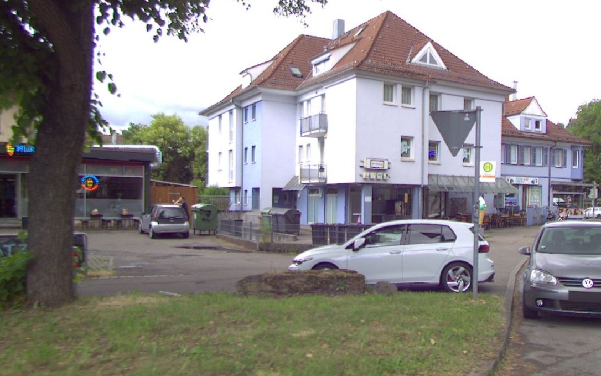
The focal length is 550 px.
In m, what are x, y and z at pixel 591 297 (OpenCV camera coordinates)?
(3.89, 1.40, 7.00)

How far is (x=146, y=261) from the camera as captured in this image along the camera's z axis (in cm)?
1586

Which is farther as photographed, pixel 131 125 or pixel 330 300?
pixel 131 125

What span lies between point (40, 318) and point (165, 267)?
7.62 m

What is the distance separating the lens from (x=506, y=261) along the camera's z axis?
54.2 ft

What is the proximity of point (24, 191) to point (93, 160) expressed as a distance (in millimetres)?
3519

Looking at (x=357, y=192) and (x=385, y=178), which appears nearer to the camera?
(x=385, y=178)

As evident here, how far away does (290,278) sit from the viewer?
8936 mm

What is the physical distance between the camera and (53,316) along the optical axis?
691 centimetres

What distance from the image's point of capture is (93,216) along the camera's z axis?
28849 millimetres

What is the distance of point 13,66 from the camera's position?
842 centimetres

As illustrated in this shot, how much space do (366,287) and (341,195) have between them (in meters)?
23.6

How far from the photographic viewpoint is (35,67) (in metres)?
8.19

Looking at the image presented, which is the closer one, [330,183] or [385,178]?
[385,178]

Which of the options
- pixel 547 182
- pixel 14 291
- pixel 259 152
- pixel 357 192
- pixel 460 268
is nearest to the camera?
pixel 14 291

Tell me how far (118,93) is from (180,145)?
1726 inches

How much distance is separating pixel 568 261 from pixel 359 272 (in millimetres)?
3452

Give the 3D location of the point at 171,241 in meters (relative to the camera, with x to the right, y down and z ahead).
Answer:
(-5.30, 2.14, 23.30)

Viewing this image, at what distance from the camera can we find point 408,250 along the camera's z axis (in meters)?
10.6

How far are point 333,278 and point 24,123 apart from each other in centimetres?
529

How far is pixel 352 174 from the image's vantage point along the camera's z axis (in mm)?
29846

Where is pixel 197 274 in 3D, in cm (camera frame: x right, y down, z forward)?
(-244, 202, 1339)

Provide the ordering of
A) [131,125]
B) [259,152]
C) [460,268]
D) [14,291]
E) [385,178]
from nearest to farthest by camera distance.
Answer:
[14,291]
[460,268]
[385,178]
[259,152]
[131,125]
